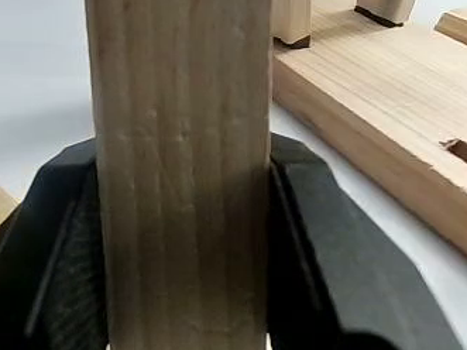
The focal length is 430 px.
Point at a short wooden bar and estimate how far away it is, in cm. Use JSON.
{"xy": [182, 112], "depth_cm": 7.0}
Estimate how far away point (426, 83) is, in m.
0.241
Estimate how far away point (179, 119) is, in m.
0.070
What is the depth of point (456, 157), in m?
0.190
